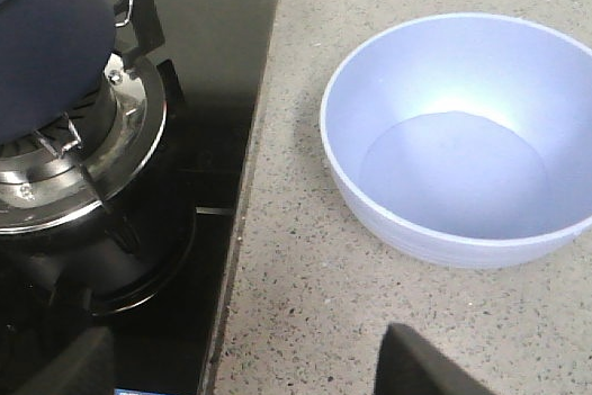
What's the approach distance from the fingertips to the light blue bowl near (465, 120)? About 24.1 cm.
Advance the TCP 38 cm along its approach direction: would it remain short of the pot near (2, 41)? No.
sideways + vertical offset from gripper axis to the light blue bowl near (465, 120) Adjust 13.4 cm right and 0.5 cm up.
Gripper-to-pot near (2, 41) alignment offset, please. It needs 11.5 cm left and 5.6 cm up.
